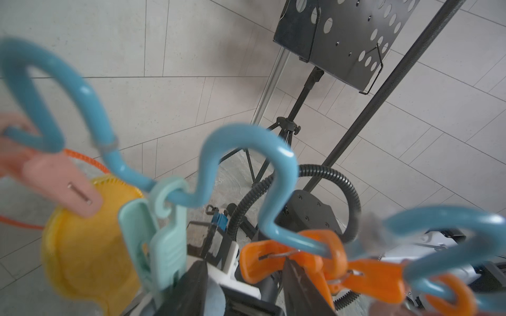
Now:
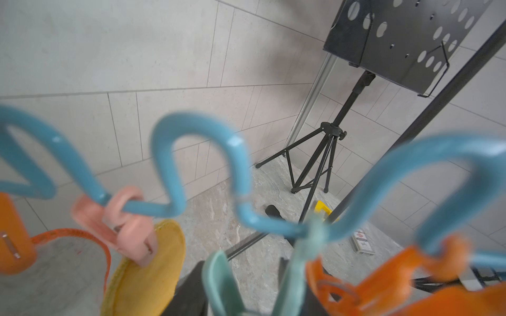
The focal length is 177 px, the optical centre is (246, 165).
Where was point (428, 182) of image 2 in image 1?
[367, 169]
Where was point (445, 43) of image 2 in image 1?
[379, 45]
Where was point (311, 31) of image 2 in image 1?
[264, 22]
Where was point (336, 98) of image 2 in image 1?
[291, 92]
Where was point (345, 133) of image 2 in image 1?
[299, 127]
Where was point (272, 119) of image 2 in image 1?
[229, 113]
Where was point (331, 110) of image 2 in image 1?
[287, 104]
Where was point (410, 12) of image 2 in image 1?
[352, 11]
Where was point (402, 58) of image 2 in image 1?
[346, 56]
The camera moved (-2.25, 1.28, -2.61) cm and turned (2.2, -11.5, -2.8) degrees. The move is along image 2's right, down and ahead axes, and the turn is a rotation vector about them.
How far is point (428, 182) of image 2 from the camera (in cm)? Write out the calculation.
Same point in image 1: (367, 169)
Lens distortion: small
Without the rotation = (367, 169) rotated by (-2.2, 11.5, 2.8) degrees = (428, 185)
Parallax in y = 185 - 182 = 3 px, too small to triangulate
Estimated depth: about 62.0 cm
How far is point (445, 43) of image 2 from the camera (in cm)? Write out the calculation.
Same point in image 1: (379, 45)
Lens distortion: small, but non-square pixels can throw off triangulation
Estimated depth: about 40.1 cm
